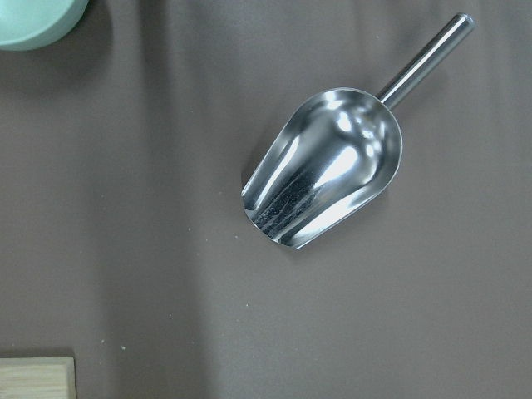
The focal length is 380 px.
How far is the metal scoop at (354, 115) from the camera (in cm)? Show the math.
True span ≈ 8.0 cm
Edges: (328, 91), (400, 156)
Apparent span = √((400 - 328)² + (156 - 91)²) = 97 px
Distance = focal length · true span / apparent span = 380 · 8.0 / 97 = 31.3 cm
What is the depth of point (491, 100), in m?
0.36
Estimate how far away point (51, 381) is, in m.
0.33
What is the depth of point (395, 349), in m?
0.36
